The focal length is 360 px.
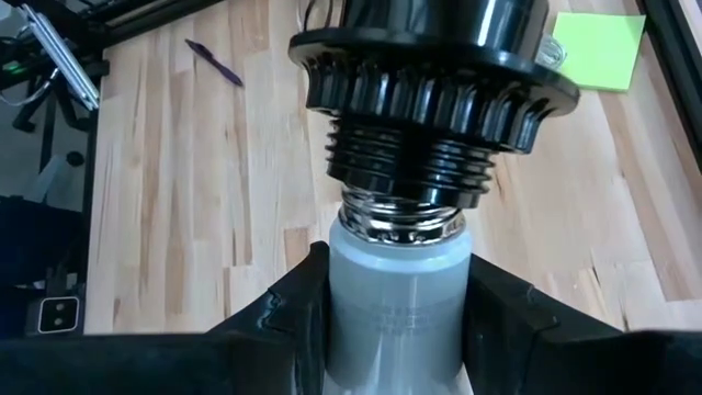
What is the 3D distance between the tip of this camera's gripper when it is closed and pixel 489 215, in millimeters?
268

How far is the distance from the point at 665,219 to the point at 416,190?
34.4 centimetres

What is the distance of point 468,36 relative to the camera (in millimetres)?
66

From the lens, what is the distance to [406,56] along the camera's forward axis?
0.064m

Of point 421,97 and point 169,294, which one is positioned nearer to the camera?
point 421,97

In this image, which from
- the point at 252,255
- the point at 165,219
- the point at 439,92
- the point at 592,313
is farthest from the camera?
the point at 165,219

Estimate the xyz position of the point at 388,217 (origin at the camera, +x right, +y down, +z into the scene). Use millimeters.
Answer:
(6, 4, 76)

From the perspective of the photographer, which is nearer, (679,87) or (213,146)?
(679,87)

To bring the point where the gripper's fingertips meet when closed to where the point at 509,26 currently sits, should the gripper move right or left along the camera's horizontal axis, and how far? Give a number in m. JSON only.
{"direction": "right", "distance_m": 0.018}

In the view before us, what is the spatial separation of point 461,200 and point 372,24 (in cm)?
4.0

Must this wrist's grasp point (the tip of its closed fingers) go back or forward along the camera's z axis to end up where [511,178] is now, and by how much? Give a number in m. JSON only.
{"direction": "forward", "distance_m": 0.241}

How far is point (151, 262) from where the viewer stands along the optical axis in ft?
1.531

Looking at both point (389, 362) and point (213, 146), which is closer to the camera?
point (389, 362)

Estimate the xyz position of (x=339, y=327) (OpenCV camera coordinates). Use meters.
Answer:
(-0.005, 0.030, 0.083)

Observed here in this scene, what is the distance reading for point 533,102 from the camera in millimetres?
70

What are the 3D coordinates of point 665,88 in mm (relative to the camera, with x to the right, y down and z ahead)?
(283, -102, 325)

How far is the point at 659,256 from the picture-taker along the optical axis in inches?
11.82

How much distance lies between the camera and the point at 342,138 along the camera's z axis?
0.078 metres

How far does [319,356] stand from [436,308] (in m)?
0.028

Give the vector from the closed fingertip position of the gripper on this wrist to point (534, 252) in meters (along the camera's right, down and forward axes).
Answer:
(0.154, 0.032, 0.221)

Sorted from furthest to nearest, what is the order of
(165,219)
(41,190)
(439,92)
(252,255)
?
(41,190), (165,219), (252,255), (439,92)

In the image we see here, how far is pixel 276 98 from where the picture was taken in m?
0.459

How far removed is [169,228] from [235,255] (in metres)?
0.113

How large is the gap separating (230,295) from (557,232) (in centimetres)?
35.9

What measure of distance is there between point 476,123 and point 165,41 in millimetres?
628

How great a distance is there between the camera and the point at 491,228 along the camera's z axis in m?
0.346

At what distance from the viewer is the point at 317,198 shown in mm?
411
